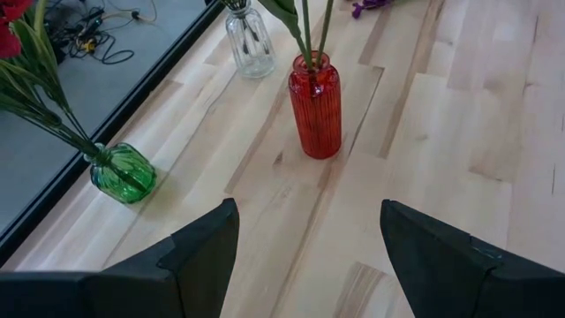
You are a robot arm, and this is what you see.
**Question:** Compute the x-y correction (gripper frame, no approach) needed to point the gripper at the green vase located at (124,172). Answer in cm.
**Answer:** Move 21.1 centimeters left and 7.8 centimeters down.

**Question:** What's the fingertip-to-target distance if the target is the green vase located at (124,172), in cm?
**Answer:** Distance is 32.1 centimeters.

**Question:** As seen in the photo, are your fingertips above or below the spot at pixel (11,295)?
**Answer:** In the photo, the fingertips are above the spot at pixel (11,295).

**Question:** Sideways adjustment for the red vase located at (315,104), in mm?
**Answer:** It's 20 millimeters right.

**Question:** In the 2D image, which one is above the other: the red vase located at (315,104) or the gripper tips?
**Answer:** The red vase located at (315,104) appears above the gripper tips in the 2D image.

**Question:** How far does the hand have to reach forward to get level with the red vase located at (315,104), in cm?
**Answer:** Approx. 19.2 centimeters.

